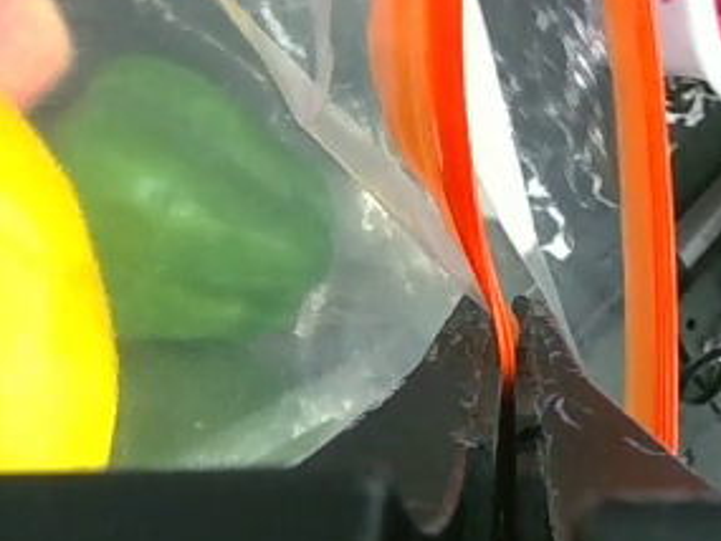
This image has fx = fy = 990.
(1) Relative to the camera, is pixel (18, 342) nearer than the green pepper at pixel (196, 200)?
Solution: yes
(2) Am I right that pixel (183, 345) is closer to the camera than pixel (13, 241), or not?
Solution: no
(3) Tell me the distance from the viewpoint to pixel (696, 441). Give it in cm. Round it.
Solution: 47 cm
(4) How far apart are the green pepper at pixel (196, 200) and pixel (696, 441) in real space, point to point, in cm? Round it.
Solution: 30 cm
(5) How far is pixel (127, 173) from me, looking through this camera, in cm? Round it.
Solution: 27 cm
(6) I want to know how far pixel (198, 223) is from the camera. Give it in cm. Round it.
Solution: 28 cm
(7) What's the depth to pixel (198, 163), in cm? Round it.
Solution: 28 cm
